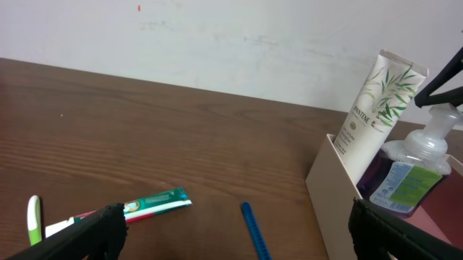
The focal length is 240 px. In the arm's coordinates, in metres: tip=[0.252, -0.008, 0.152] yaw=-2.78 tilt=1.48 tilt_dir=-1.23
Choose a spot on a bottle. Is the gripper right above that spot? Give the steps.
Bottle: at (409, 167)
Spot straight below the gripper: below the image
Offset right in the image ~ 0.230 m
Offset up in the image ~ 0.156 m
Image right, in the arm's axes = (cos(yaw), sin(yaw)) = (cos(-2.78), sin(-2.78)) = (-0.935, -0.354)
Image up, in the arm's axes = (-sin(yaw), cos(yaw)) = (0.354, -0.935)
Move = offset right * image right + offset up * image up = 0.230 * (-0.935, -0.354) + 0.156 * (0.354, -0.935) = (-0.160, -0.227) m
Target = tip + move = (0.252, -0.008) + (-0.160, -0.227) = (0.092, -0.235) m
Distance to move = sqrt((-0.160)**2 + (-0.227)**2) = 0.278 m
Lined up (within 0.02 m)? 0.278 >= 0.02, so no
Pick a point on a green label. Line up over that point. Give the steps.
Green label: at (422, 178)
Spot straight below the gripper: below the image
Offset right in the image ~ 0.249 m
Offset up in the image ~ 0.150 m
Image right, in the arm's axes = (cos(yaw), sin(yaw)) = (cos(-2.78), sin(-2.78)) = (-0.935, -0.354)
Image up, in the arm's axes = (-sin(yaw), cos(yaw)) = (0.354, -0.935)
Move = offset right * image right + offset up * image up = 0.249 * (-0.935, -0.354) + 0.150 * (0.354, -0.935) = (-0.180, -0.228) m
Target = tip + move = (0.252, -0.008) + (-0.180, -0.228) = (0.072, -0.236) m
Distance to move = sqrt((-0.180)**2 + (-0.228)**2) = 0.290 m
Already lined up (within 0.02 m)? 0.290 >= 0.02, so no
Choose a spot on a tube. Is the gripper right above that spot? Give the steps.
Tube: at (396, 78)
Spot straight below the gripper: below the image
Offset right in the image ~ 0.161 m
Offset up in the image ~ 0.165 m
Image right, in the arm's axes = (cos(yaw), sin(yaw)) = (cos(-2.78), sin(-2.78)) = (-0.935, -0.354)
Image up, in the arm's axes = (-sin(yaw), cos(yaw)) = (0.354, -0.935)
Move = offset right * image right + offset up * image up = 0.161 * (-0.935, -0.354) + 0.165 * (0.354, -0.935) = (-0.092, -0.211) m
Target = tip + move = (0.252, -0.008) + (-0.092, -0.211) = (0.160, -0.219) m
Distance to move = sqrt((-0.092)**2 + (-0.211)**2) = 0.230 m
Lined up (within 0.02 m)? 0.230 >= 0.02, so no
